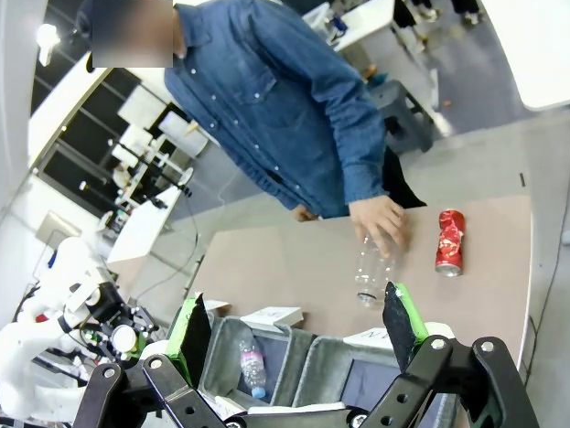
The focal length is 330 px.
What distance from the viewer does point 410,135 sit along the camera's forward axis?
2005 millimetres

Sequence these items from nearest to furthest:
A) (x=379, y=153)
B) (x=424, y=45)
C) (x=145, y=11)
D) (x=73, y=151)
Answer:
(x=145, y=11), (x=379, y=153), (x=424, y=45), (x=73, y=151)

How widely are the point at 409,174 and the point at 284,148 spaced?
1.534 m

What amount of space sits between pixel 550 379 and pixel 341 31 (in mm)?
2273

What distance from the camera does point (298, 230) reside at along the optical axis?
3.330 feet

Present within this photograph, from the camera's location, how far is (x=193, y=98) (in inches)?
29.57

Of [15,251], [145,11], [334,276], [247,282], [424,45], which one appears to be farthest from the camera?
[15,251]

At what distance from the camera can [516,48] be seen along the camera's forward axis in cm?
72.5

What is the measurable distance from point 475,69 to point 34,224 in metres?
6.342

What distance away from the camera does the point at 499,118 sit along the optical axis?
173.8cm

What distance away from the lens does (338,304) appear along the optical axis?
74.9cm

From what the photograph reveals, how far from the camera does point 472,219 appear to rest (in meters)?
0.611

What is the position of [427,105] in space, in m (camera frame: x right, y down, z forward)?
(1.073, -0.818, 2.268)

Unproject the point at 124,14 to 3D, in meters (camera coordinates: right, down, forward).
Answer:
(-0.312, -0.394, 0.519)

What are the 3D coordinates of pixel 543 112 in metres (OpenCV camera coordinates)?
(1.539, -0.615, 1.492)

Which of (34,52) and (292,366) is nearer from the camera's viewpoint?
(292,366)

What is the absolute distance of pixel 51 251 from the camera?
185.38 inches

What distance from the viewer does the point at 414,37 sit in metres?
2.827

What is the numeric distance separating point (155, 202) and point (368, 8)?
6.893ft

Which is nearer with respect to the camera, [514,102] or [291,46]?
[291,46]

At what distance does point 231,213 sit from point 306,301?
247.0 centimetres

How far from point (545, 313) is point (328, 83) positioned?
128.6 centimetres

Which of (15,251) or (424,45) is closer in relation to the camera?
(424,45)
